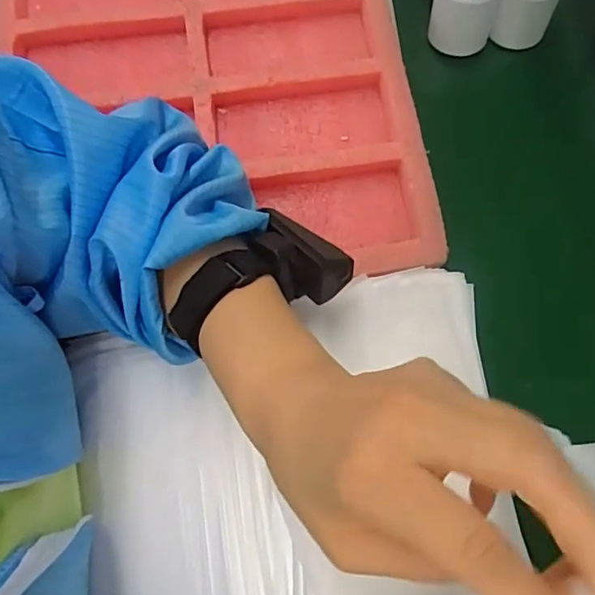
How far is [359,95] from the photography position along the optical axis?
43.8 centimetres

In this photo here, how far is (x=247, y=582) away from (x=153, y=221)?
0.238 meters

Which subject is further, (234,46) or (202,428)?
(234,46)

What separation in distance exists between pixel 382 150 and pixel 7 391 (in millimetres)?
294

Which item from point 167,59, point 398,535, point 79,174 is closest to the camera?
point 398,535

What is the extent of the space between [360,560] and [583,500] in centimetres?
8.6

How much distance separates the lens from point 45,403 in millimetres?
304

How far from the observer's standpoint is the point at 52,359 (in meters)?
0.314

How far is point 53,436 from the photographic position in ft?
1.008

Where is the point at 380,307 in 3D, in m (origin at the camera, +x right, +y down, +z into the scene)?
(0.059, 0.006, 0.367)

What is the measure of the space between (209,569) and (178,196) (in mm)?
242

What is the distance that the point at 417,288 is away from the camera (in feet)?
1.200

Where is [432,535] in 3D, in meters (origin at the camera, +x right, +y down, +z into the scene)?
(0.041, 0.071, 0.160)

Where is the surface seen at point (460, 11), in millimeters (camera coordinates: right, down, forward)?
(136, -238, 428)

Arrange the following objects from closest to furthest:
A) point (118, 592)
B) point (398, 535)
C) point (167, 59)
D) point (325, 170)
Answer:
point (398, 535)
point (118, 592)
point (325, 170)
point (167, 59)

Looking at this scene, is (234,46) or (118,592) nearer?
(118,592)

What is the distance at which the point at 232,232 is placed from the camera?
29.9 centimetres

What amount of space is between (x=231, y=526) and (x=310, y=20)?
41.1 cm

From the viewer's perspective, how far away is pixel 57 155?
302mm

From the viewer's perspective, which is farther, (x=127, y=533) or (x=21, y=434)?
(x=127, y=533)

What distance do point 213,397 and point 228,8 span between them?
1.061 feet

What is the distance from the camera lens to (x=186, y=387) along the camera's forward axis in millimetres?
382

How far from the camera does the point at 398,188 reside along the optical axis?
1.346ft
